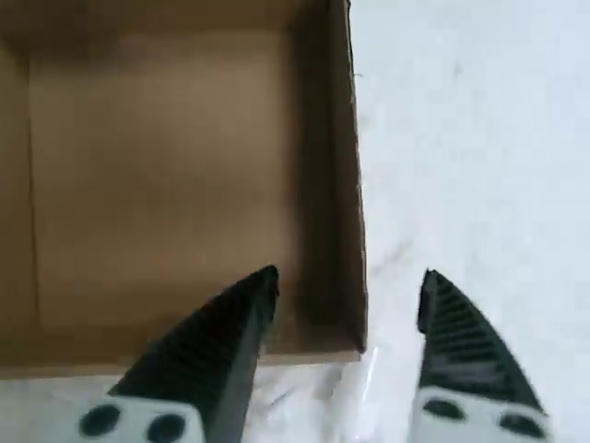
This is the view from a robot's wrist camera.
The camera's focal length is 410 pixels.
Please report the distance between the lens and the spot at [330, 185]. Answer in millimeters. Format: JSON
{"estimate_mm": 213}

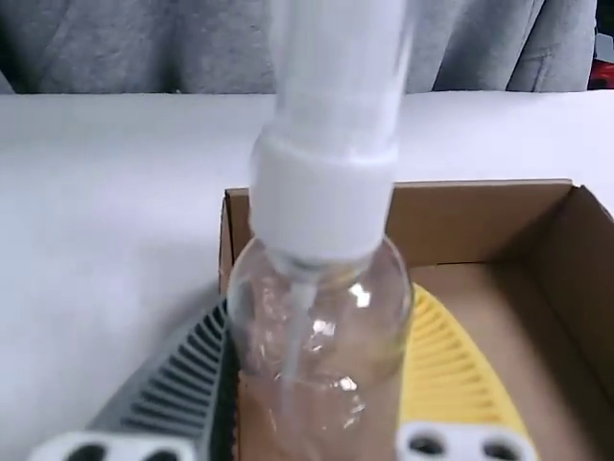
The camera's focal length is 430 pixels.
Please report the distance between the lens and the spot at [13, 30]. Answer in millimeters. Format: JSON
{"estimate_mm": 288}

